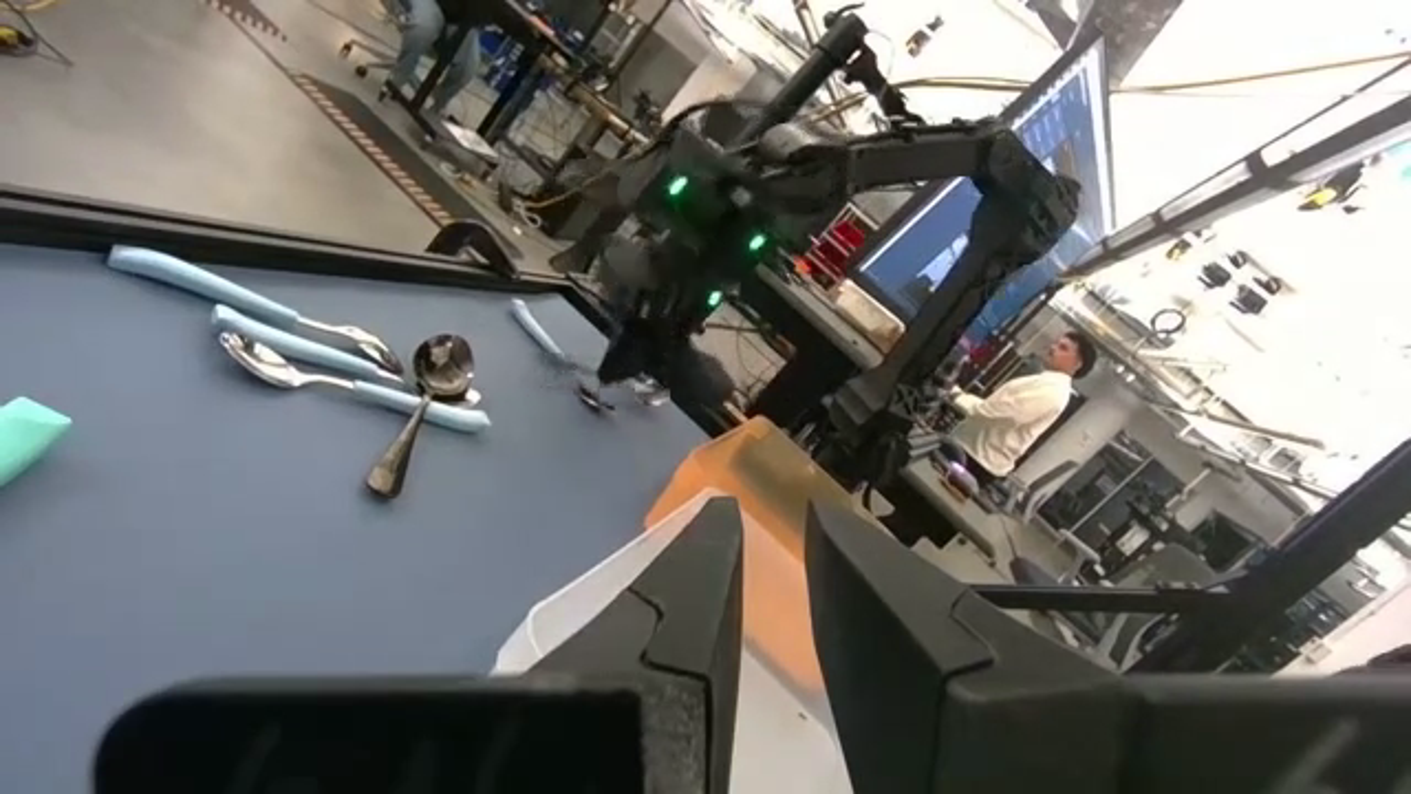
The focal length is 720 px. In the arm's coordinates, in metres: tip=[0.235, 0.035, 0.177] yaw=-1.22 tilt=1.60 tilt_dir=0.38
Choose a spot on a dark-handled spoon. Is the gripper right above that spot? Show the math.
Dark-handled spoon: at (444, 362)
Where the gripper would land: below the image
Gap right in the image ≈ -0.101 m
Gap up in the image ≈ 0.354 m
Image right, in the arm's axes = (cos(yaw), sin(yaw)) = (cos(-1.22), sin(-1.22)) = (0.344, -0.939)
Image up, in the arm's axes = (-sin(yaw), cos(yaw)) = (0.939, 0.344)
Move = gap right × image right + gap up × image up = -0.101 × (0.344, -0.939) + 0.354 × (0.939, 0.344) = (0.298, 0.217) m
Goal = tip + move = (0.235, 0.035) + (0.298, 0.217) = (0.533, 0.252) m
Distance to move = √(0.298² + 0.217²) = 0.369 m
Lined up (within 0.02 m)? 0.369 ≥ 0.02, so no
